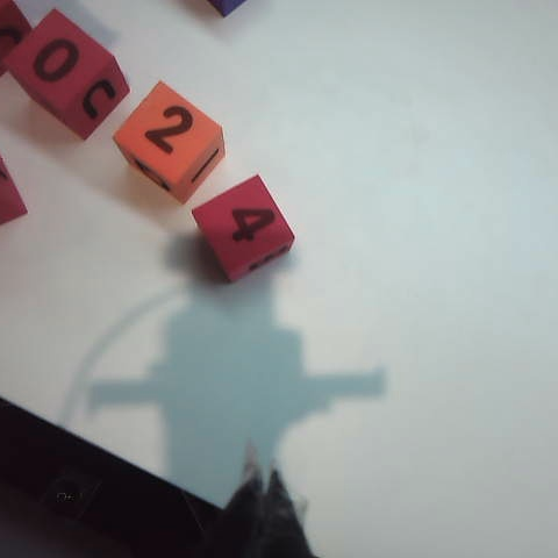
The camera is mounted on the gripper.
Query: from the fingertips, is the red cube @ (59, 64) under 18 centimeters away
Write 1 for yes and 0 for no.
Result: 0
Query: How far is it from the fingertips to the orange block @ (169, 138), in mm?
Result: 294 millimeters.
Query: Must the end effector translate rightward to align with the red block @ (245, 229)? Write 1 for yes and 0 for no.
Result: 0
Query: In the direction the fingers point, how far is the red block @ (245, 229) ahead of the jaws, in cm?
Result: 24.8 centimeters.
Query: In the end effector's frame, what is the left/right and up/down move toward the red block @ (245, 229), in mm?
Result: Left by 41 millimeters, down by 73 millimeters.
